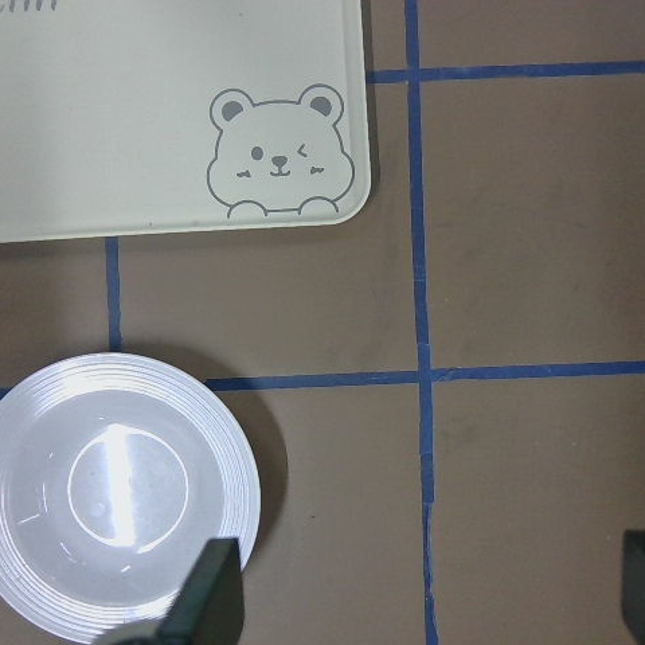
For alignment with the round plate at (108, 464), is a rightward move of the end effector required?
No
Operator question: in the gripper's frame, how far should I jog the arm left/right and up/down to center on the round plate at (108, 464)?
Left: 22.8 centimetres and down: 9.0 centimetres
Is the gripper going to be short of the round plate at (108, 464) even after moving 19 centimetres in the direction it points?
Yes
